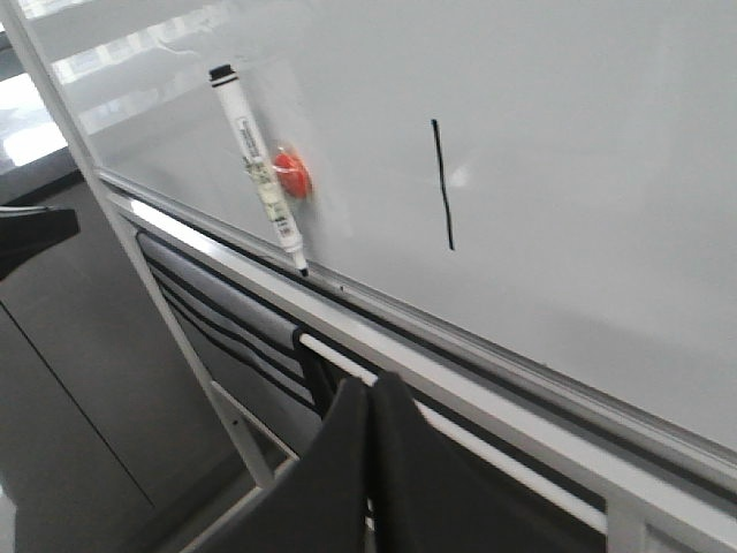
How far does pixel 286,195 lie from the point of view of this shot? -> 36.7 cm.
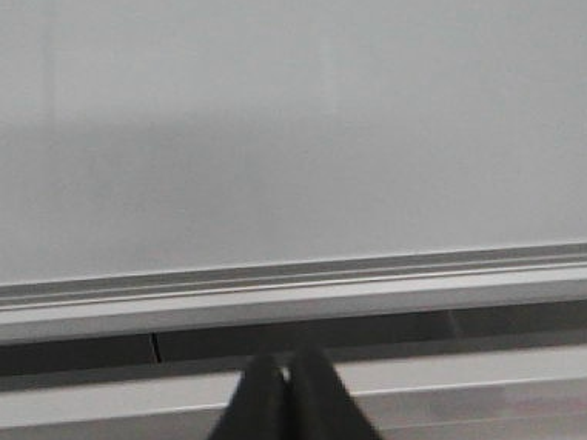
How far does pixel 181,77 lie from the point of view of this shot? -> 19.0 cm.
